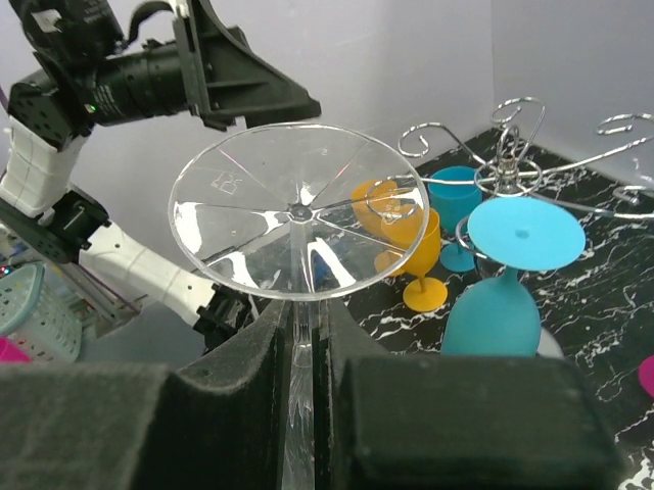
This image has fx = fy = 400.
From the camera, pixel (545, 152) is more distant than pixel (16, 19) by 11 inches.
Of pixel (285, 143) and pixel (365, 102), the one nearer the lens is pixel (285, 143).
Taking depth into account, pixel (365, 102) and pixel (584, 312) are 23 inches apart.
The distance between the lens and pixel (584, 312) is 23 inches.
